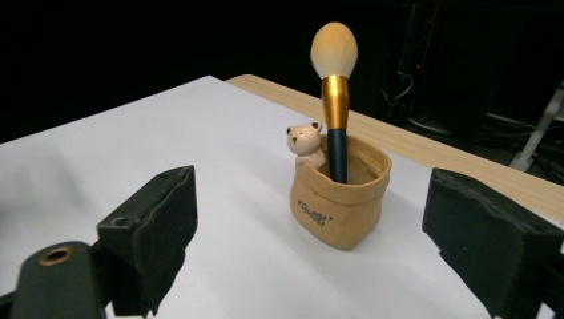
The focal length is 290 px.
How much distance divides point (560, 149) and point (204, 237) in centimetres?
172.0

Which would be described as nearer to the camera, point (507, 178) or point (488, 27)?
point (507, 178)

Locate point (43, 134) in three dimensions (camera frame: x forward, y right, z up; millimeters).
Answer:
(458, -381, 39)

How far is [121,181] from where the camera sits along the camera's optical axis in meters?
0.35

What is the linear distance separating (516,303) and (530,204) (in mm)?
324

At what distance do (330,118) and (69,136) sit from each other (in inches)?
16.72

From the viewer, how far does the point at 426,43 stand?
1444mm

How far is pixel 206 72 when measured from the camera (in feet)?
3.31

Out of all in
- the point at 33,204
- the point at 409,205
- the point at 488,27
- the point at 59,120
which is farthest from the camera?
the point at 488,27

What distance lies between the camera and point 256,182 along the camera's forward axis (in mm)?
335

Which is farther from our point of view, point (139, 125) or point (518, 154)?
point (518, 154)

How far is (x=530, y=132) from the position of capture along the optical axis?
144.4 centimetres

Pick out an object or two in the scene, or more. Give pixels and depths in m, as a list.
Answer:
- tan sack-shaped holder (339, 196): 0.218 m
- makeup brush (334, 93): 0.247 m

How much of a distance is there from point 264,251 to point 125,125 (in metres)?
0.34

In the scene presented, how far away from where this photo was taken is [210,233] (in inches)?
10.99

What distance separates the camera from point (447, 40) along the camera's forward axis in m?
1.31

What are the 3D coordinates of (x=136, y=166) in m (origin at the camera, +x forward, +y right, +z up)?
(0.374, -0.189, -0.010)

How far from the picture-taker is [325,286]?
0.23m
